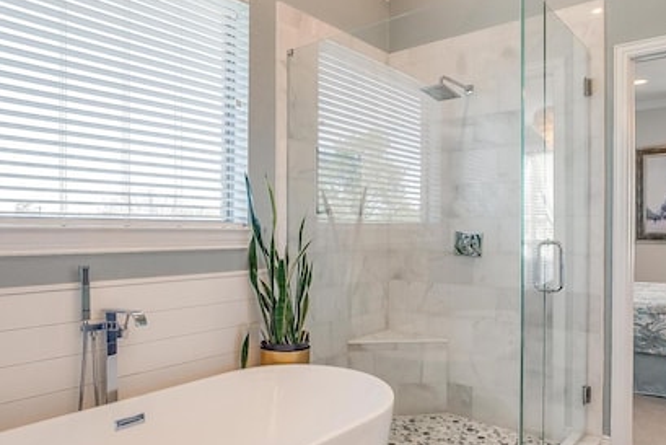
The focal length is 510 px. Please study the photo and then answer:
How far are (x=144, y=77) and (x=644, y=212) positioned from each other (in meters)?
5.93

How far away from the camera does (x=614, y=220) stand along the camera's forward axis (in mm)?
2588

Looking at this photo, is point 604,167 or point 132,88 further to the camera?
point 604,167

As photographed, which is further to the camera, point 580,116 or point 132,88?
point 580,116

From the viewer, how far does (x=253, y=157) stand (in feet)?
8.31

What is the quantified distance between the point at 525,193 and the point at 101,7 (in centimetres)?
189

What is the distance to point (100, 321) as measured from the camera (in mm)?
1850

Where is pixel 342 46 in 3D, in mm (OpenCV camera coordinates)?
(58, -1012, 2955)

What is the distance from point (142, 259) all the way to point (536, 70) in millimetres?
1882

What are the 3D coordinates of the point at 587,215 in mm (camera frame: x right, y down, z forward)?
(1343, -32, 2659)

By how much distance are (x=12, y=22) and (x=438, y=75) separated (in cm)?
219

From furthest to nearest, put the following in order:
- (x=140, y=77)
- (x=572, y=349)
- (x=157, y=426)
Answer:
(x=572, y=349) → (x=140, y=77) → (x=157, y=426)

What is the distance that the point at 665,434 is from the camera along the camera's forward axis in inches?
113

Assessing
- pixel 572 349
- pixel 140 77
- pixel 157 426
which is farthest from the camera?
pixel 572 349

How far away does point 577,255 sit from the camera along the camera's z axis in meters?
2.59

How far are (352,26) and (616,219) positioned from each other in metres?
1.88

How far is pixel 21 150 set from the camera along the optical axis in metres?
1.77

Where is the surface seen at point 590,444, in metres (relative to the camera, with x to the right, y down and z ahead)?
(1.32, 1.14, 2.54)

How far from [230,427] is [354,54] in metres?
2.15

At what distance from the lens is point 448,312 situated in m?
2.92

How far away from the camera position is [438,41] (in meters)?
3.11

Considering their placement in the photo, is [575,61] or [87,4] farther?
[575,61]

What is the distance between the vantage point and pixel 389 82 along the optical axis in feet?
10.3
